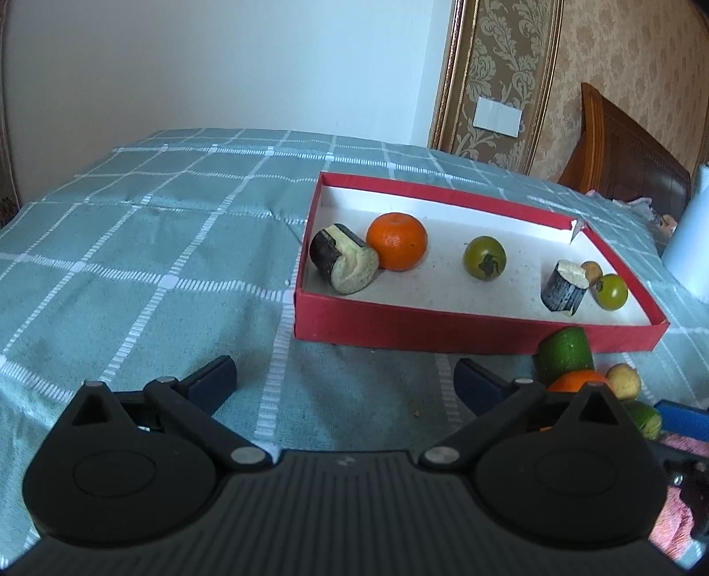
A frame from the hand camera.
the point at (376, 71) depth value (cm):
73
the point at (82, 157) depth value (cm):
64
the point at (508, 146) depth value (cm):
85
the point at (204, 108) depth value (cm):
69
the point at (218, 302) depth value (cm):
19
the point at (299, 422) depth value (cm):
14
